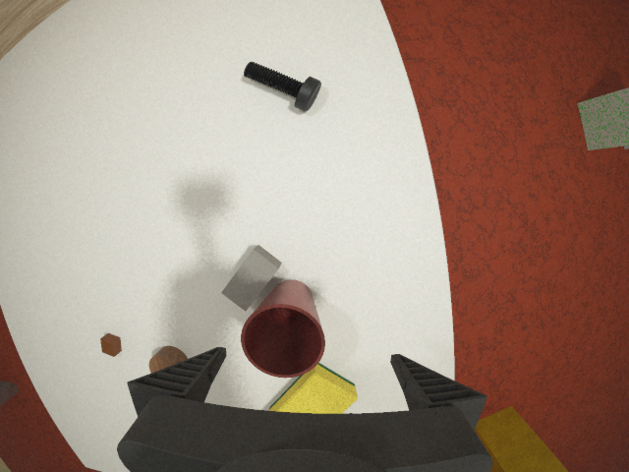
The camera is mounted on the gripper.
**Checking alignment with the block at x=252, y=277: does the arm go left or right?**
Left.

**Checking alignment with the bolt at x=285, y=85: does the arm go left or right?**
Left.

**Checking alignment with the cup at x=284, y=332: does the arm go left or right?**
Left.

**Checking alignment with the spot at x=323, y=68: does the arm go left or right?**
Right.

